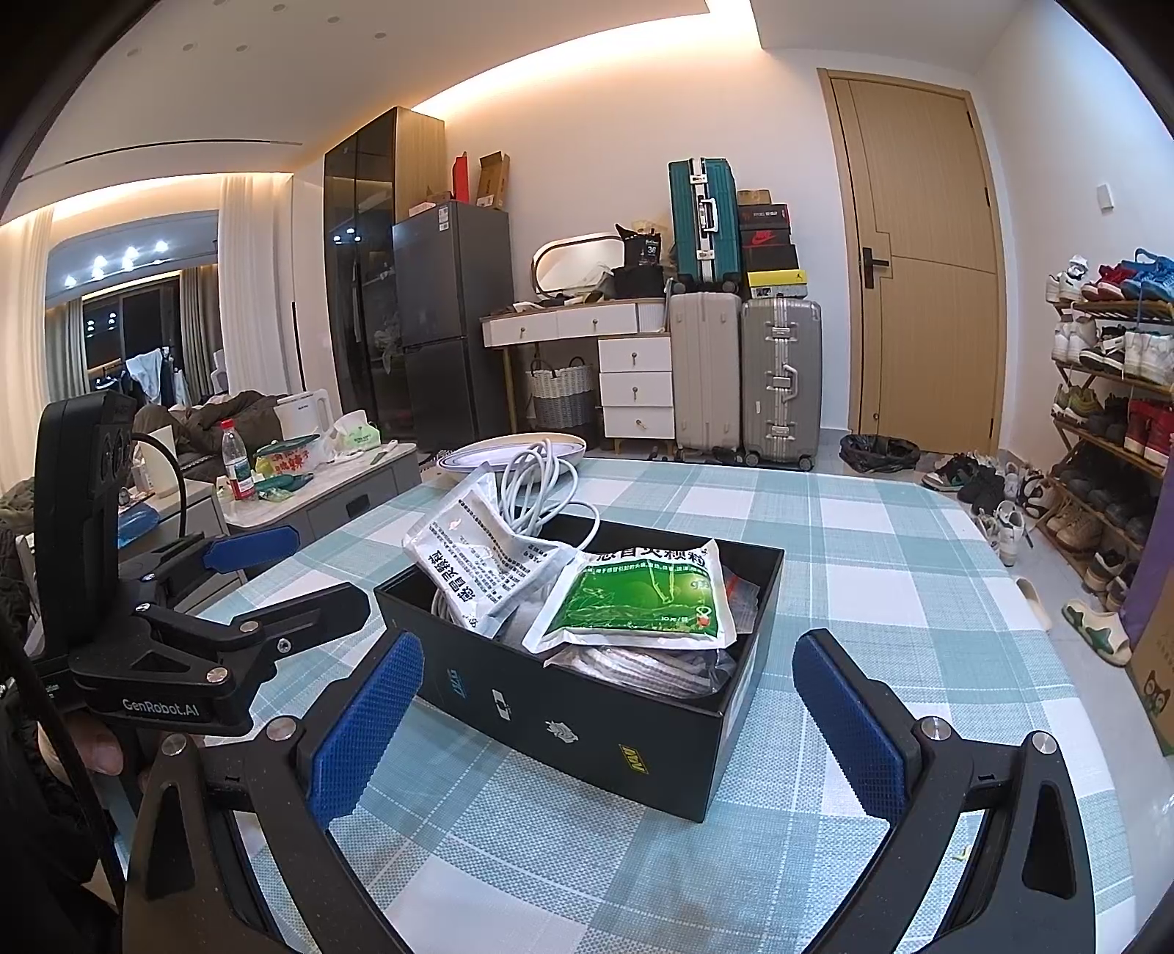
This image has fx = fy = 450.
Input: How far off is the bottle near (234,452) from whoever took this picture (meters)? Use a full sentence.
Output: The distance from the camera to the bottle near (234,452) is 0.787 meters.
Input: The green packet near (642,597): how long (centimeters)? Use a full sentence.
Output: Measured along its longest side, the green packet near (642,597) is about 7.6 centimeters.
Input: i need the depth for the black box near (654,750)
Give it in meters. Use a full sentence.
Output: The black box near (654,750) is at a depth of 0.146 meters.
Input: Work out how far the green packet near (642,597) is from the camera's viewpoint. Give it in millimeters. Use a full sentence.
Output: The camera sees the green packet near (642,597) at a depth of 174 millimeters.
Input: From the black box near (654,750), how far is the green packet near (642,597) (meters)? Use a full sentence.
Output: The black box near (654,750) and the green packet near (642,597) sit about 0.060 meters from each other.
